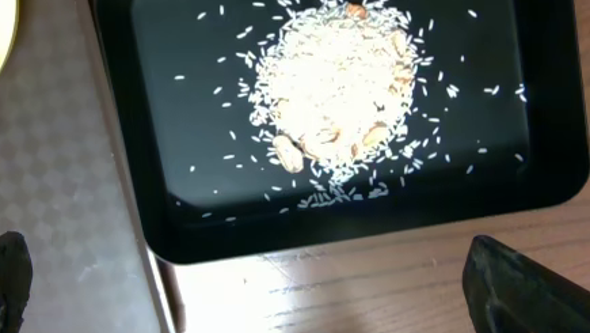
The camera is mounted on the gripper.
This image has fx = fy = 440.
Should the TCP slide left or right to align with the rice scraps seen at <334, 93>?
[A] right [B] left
A
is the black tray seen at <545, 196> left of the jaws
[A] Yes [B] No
B
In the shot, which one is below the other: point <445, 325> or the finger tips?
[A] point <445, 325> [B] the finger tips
A
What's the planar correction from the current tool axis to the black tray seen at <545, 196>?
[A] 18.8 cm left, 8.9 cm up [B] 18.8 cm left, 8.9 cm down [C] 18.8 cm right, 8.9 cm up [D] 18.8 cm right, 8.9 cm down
D
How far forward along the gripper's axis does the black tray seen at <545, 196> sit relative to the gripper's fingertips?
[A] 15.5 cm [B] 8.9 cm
A
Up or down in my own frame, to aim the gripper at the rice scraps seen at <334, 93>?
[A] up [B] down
B
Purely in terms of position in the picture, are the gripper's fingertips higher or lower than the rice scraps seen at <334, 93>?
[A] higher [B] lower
B
